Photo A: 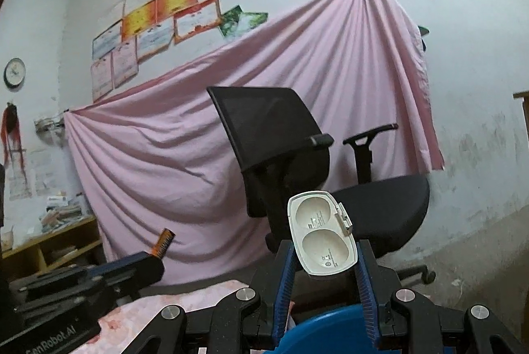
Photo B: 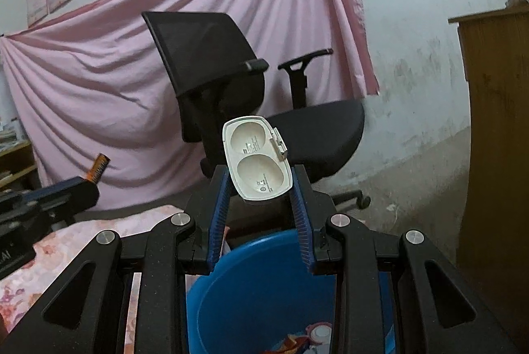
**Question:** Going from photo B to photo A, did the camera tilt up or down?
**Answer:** up

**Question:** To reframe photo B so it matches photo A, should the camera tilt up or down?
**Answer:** up

